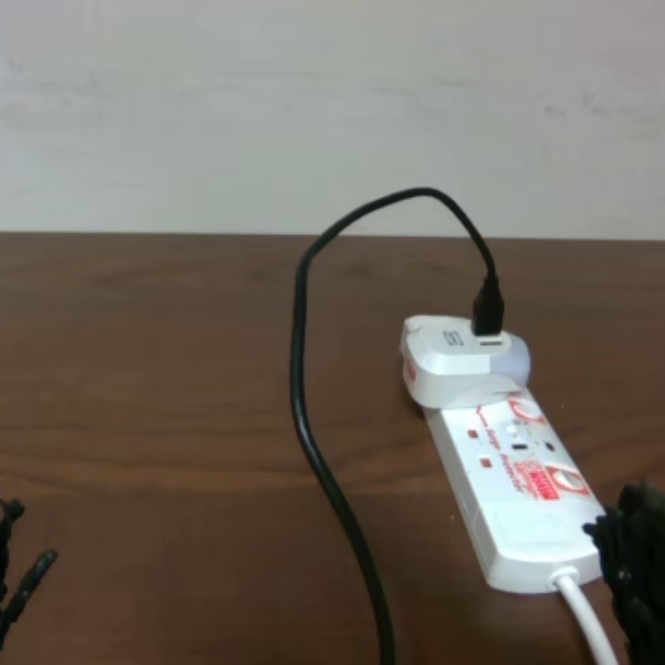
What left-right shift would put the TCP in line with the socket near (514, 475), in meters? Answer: 0.110m right
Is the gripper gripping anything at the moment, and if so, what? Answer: No, it isn't holding anything
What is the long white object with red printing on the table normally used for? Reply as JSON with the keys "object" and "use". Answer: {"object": "power strip", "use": "supplying mains power to plugged-in devices"}
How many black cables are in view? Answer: Just one
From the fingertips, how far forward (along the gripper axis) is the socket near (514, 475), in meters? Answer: 0.172m
